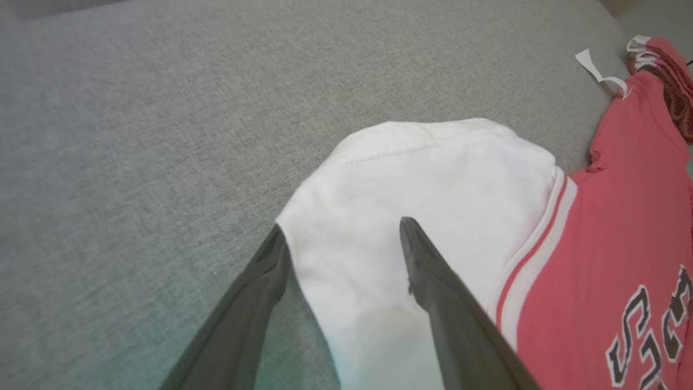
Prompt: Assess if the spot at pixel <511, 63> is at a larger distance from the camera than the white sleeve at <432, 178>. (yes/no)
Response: Yes.

